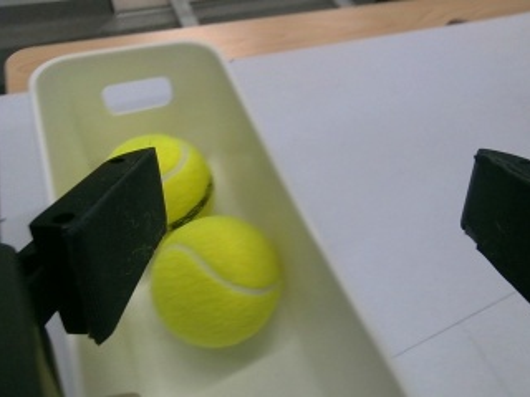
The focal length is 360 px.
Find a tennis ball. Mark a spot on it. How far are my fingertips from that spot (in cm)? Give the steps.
Where the fingertips would meet: pixel (307, 183), depth ≈ 10.8 cm
Tennis ball: pixel (217, 272), depth ≈ 17.4 cm
Ahead = object depth − fingertip depth = 17.4 − 10.8 = 6.6 cm
Right of the fingertips ≈ -4.0 cm
Down from the fingertips ≈ 4.0 cm
Straight-line distance = √(ahead² + right² + down²) = √(6.6² + (-4.0)² + 4.0²) = 8.7 cm
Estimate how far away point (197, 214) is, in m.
0.227
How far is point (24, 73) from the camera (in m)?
0.348
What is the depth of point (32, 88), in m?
0.182
